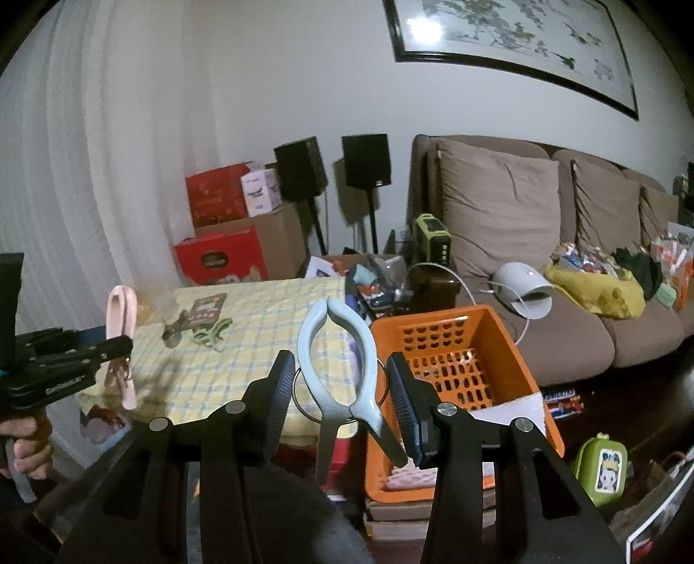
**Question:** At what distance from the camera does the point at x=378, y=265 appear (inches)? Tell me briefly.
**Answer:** The distance from the camera to the point at x=378, y=265 is 35.2 inches.

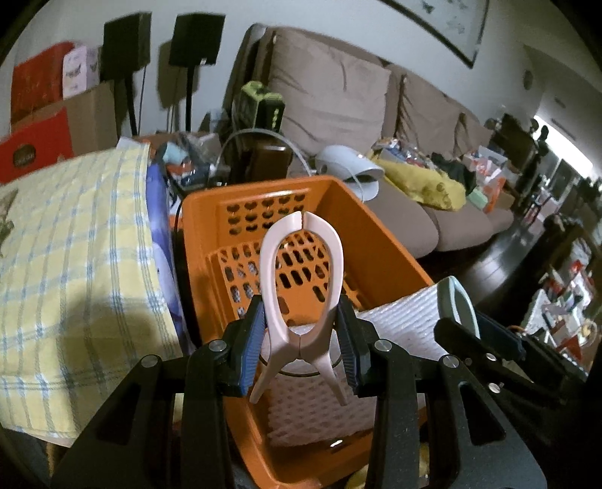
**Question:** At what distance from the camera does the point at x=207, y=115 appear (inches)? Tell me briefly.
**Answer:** The distance from the camera to the point at x=207, y=115 is 34.8 inches.

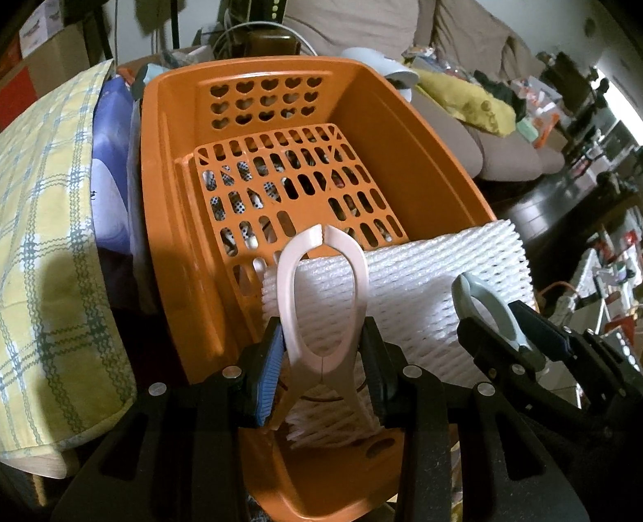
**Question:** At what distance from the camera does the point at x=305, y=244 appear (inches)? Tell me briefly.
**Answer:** The distance from the camera to the point at x=305, y=244 is 4.2 inches.

